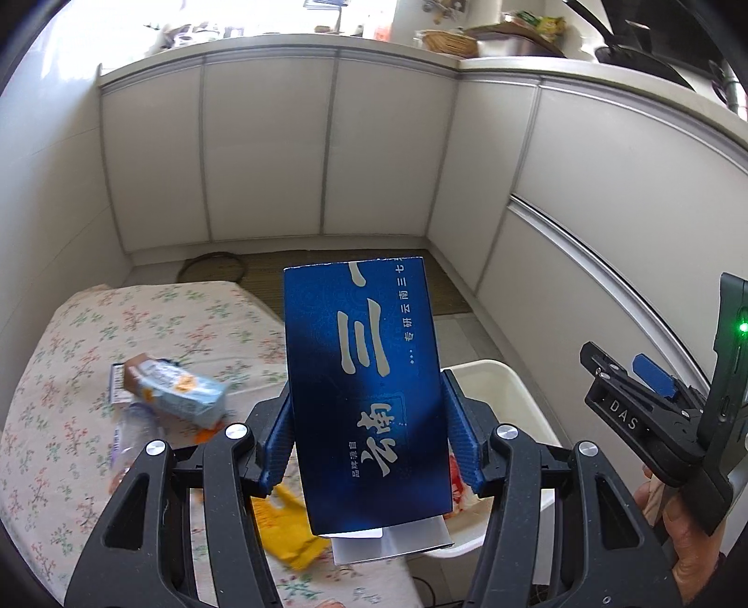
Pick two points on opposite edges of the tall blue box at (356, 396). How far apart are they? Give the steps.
Real span ≈ 5.4 cm
Edges: (291, 403), (442, 387)
Apparent span = sqrt((442 - 291)^2 + (403 - 387)^2) = 152 px
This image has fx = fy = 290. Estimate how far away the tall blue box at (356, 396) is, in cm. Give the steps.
Distance from the camera = focal length * real span / apparent span = 290 * 5.4 / 152 = 10.3 cm
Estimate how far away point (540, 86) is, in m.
0.42
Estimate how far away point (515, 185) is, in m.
0.58
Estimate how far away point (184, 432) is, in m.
0.24
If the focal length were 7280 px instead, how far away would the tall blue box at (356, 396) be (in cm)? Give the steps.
Distance from the camera = focal length * real span / apparent span = 7280 * 5.4 / 152 = 258.6 cm
